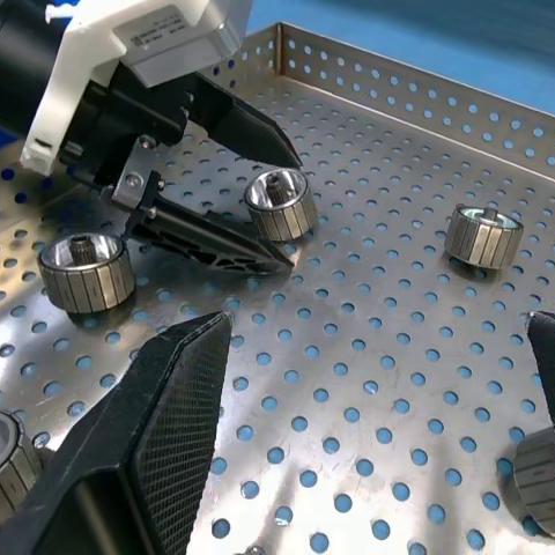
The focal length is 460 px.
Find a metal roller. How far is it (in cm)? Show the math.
Position in the image: (86, 266)
Edges: (77, 234), (96, 311)
Span in the image = √((96 − 77)² + (311 − 234)²) = 79 px
True span ≈ 3.4 cm
Distance from the camera = focal length × true span / span in the image = 460 × 3.4 / 79 = 19.8 cm
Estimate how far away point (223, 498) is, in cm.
15.5
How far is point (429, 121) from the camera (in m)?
0.317
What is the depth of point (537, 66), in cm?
38.4
